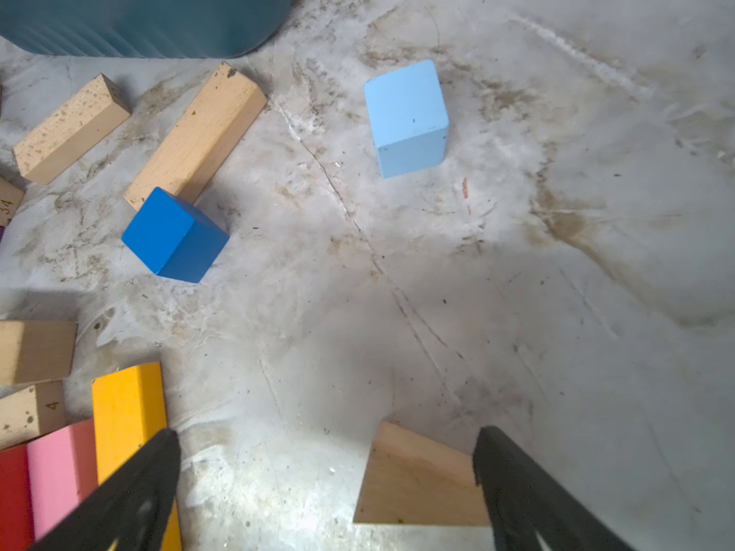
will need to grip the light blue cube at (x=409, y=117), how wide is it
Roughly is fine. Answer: Close to 0.03 meters.
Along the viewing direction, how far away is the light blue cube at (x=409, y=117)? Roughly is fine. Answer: Around 0.13 meters.
